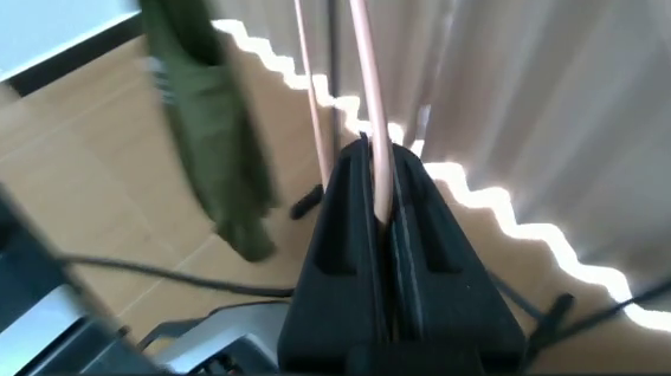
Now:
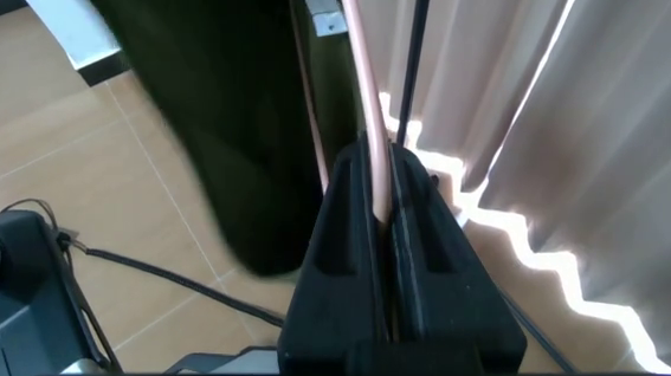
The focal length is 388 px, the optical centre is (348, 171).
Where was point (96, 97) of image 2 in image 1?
[27, 108]
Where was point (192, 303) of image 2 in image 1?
[159, 289]
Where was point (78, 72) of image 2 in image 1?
[6, 84]
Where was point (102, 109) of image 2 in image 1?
[35, 119]
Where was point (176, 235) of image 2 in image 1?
[134, 229]
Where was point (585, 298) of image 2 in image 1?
[517, 223]
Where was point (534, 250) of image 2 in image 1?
[471, 189]
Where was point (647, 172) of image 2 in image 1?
[542, 99]
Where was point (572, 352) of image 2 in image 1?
[510, 272]
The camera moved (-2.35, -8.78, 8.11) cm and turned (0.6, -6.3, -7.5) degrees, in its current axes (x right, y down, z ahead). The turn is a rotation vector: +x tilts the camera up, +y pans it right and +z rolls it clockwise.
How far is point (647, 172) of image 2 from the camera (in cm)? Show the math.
In image 1: (542, 99)
Lens distortion: small
Corrected for the turn = (542, 99) rotated by (-0.6, 6.3, 7.5) degrees = (606, 129)
Parallax in y = 129 - 172 = -43 px
Pixels from centre = 129 - 171 = -42 px
Depth = (focal length × move down - pixels from centre × move ahead) / parallax = (388 × (-8.78) - (-42) × 8.11) / (-43) = (-3406.64 - (-340.62)) / (-43) = -3066.02 / (-43) = 71.3 cm
